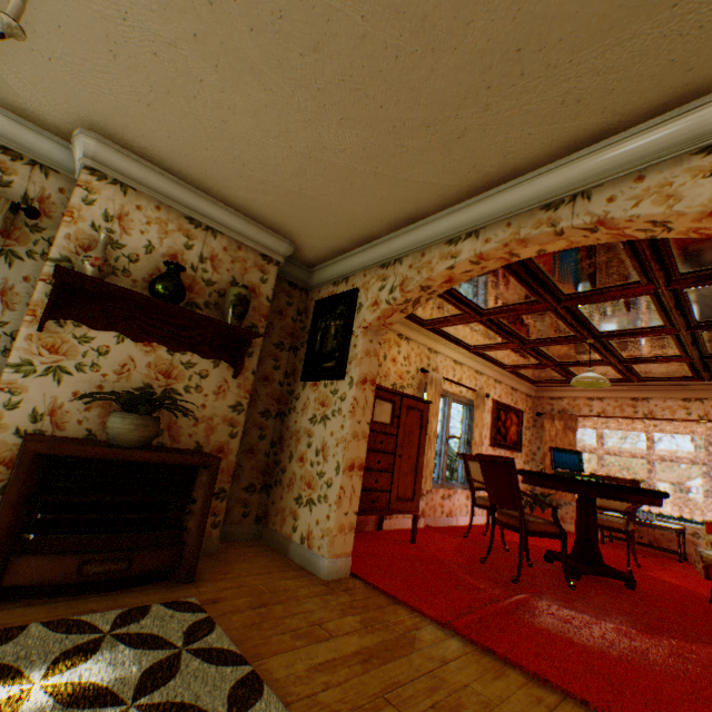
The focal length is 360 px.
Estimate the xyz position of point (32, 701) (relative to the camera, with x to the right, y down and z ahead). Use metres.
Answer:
(-1.25, 1.34, 1.38)

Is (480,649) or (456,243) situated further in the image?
(456,243)

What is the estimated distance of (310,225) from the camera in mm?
3578

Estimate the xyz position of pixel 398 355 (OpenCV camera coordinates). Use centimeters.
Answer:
(68, -1, 569)

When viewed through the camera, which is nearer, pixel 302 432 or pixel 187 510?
pixel 187 510

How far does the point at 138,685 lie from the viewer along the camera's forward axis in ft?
5.02

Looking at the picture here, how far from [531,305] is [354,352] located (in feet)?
8.14

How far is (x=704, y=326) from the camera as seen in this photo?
14.2 ft

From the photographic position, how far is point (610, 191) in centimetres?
220

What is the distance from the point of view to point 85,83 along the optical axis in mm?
2379

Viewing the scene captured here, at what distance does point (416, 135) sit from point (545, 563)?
17.3ft

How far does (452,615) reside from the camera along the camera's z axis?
273 cm

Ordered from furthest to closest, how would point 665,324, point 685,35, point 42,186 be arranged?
point 665,324 → point 42,186 → point 685,35

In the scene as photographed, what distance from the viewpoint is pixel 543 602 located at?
3.25 m

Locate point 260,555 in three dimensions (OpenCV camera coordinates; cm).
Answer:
(-91, 191, 340)

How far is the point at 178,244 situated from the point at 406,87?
230 cm

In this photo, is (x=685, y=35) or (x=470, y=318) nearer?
(x=685, y=35)

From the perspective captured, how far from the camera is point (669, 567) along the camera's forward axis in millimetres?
5562

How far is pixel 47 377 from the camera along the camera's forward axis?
2.56m

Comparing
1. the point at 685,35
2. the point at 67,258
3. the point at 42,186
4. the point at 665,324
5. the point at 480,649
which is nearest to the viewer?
the point at 685,35

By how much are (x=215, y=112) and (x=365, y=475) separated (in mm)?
3614

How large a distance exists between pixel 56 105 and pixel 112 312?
1.51 m

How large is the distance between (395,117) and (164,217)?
2177 millimetres
